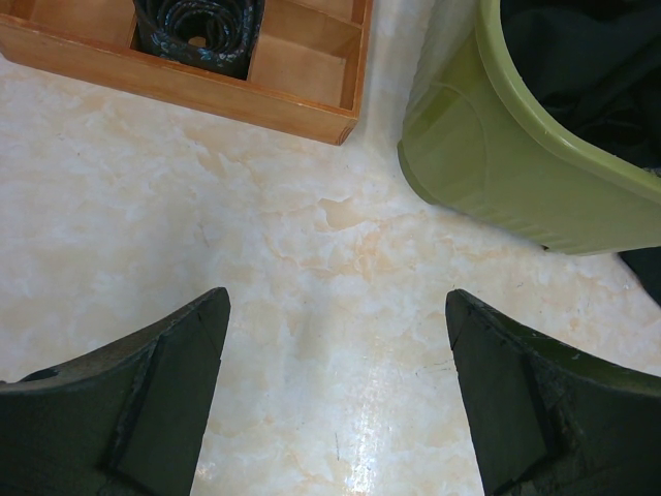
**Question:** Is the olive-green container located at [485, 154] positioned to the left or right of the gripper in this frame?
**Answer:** right

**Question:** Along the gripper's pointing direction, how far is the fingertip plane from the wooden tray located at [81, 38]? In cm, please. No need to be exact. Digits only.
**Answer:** 20

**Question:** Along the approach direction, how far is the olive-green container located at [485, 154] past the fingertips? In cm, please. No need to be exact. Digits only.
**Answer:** 14

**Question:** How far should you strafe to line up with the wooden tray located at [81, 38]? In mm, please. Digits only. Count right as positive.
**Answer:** -175

